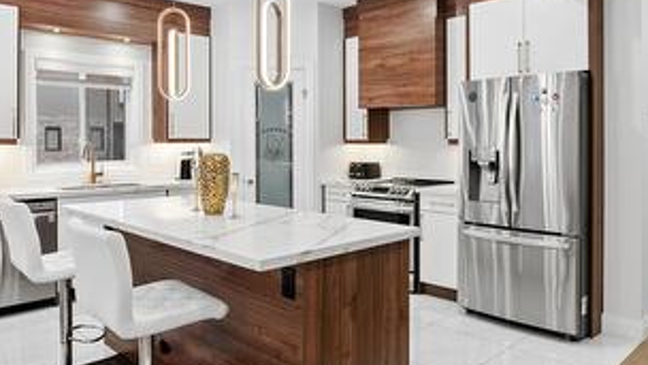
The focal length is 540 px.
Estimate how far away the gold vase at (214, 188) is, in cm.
289.8
